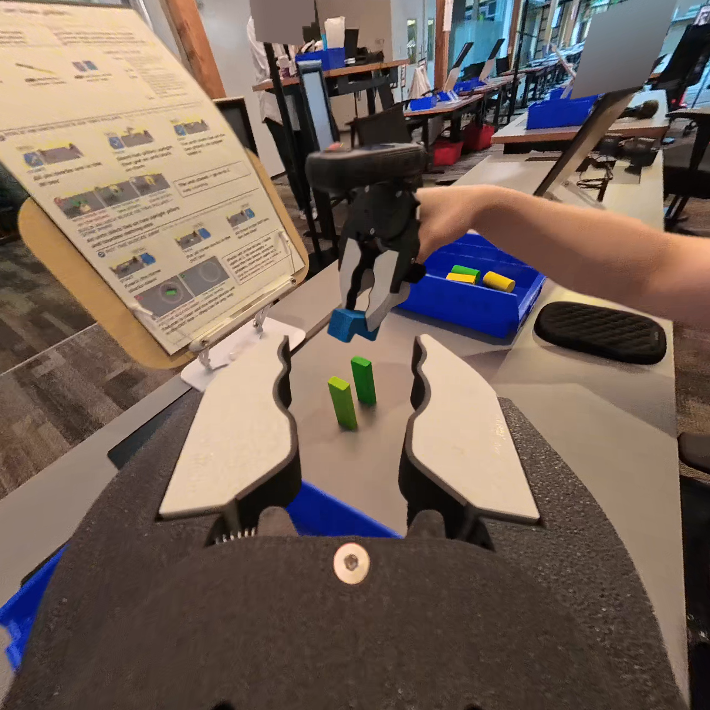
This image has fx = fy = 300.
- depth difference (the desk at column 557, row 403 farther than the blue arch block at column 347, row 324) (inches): 4.8
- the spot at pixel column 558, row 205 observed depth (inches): 13.0
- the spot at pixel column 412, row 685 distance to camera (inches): 1.5
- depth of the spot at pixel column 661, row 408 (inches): 16.4
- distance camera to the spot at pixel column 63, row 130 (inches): 13.4
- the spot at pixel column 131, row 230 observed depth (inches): 14.8
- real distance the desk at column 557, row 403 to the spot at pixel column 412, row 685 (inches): 19.7
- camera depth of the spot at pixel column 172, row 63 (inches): 17.3
